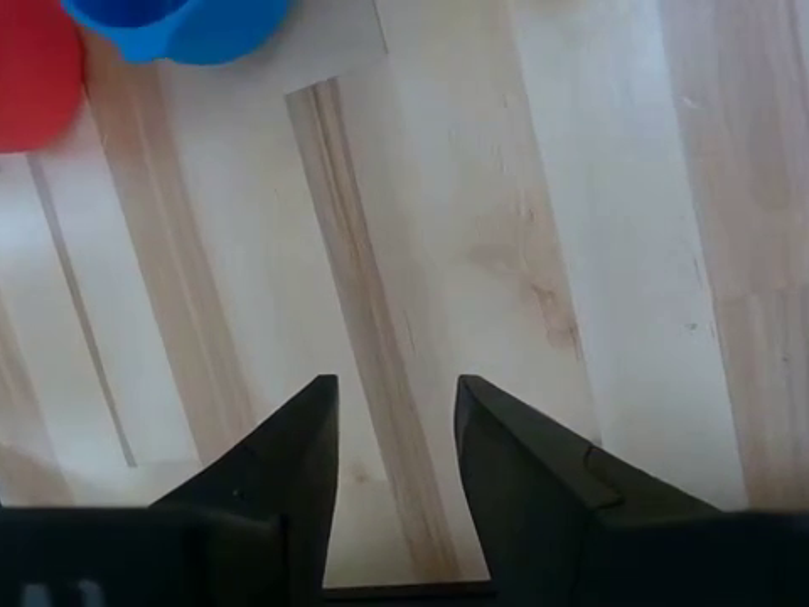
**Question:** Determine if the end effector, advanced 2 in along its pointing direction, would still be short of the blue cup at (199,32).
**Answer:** Yes

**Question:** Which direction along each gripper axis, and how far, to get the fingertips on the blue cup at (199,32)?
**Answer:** Shift 57 mm left, 76 mm up and 93 mm forward.

